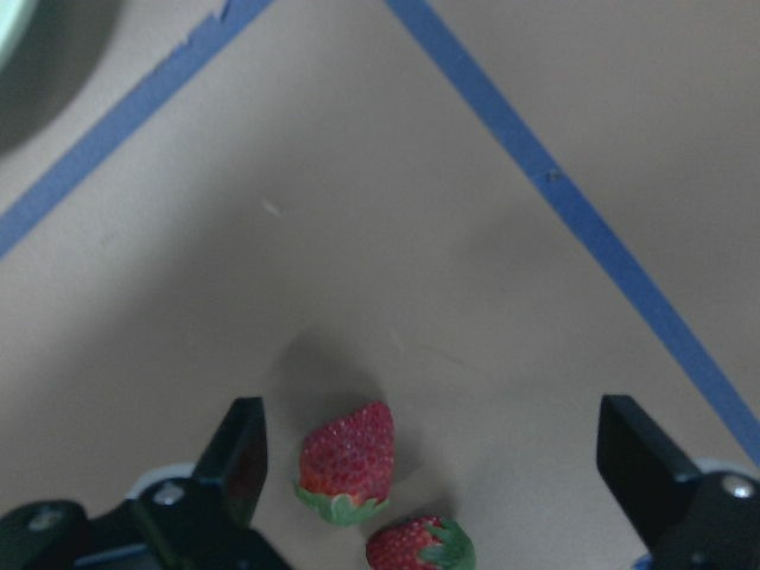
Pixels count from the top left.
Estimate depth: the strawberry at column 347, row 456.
approximately 6.7 inches
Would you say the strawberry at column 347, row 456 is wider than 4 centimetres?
no
